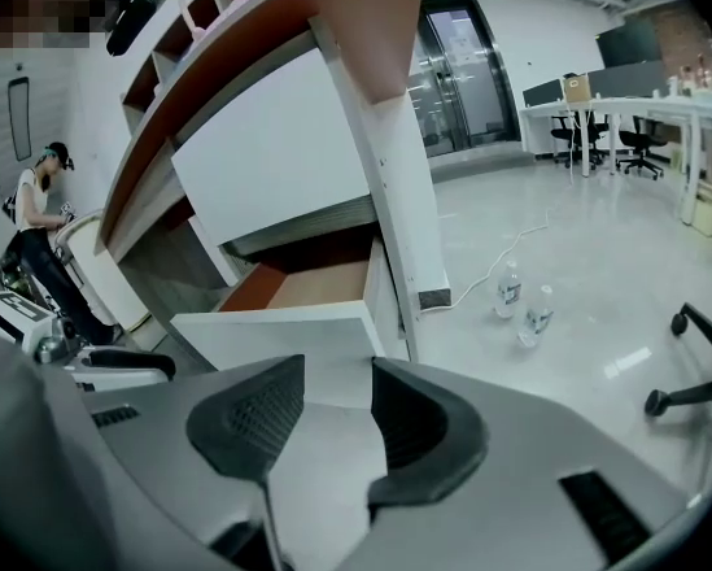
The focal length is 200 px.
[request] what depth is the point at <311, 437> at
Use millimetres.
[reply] 497
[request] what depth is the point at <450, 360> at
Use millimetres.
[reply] 568
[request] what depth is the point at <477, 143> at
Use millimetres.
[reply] 2196
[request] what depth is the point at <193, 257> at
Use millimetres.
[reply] 672
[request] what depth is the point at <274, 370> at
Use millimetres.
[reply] 92
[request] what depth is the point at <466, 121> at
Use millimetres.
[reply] 2045
